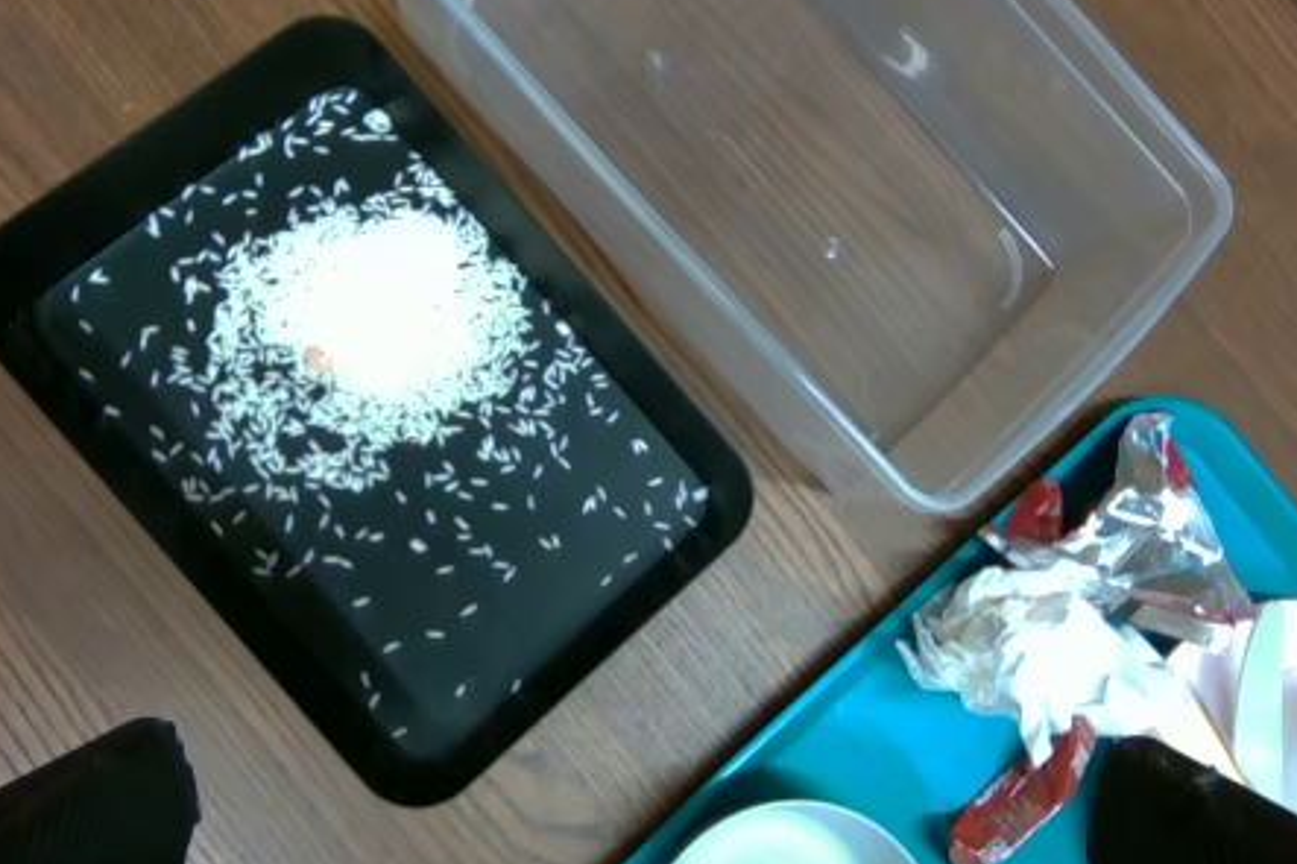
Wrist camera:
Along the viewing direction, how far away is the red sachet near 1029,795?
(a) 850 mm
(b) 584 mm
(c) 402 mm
(c) 402 mm
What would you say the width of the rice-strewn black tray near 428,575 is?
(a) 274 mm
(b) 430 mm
(a) 274 mm
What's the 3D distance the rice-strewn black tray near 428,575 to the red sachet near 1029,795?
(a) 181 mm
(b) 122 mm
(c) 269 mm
(c) 269 mm
